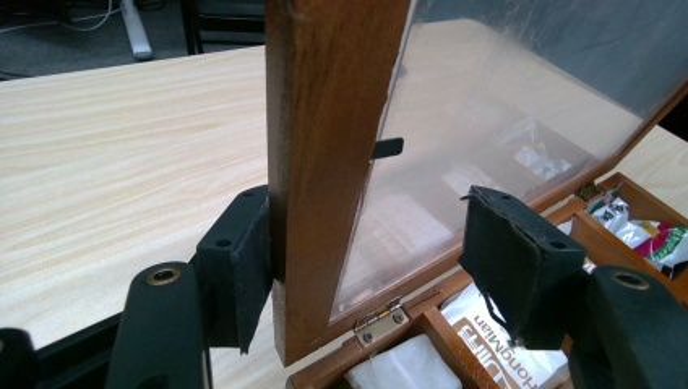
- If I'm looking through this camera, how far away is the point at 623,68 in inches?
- From the viewpoint of this photo, the point at 623,68 is 5.3 in away.
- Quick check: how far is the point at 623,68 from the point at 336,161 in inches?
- As the crow flies, the point at 623,68 to the point at 336,161 is 5.4 in.
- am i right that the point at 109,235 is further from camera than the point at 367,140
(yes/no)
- yes
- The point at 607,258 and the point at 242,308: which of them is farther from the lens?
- Measured from the camera, the farther of the point at 607,258 and the point at 242,308 is the point at 607,258.
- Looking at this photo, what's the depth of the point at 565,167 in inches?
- The z-distance from the camera to the point at 565,167 is 7.3 in.
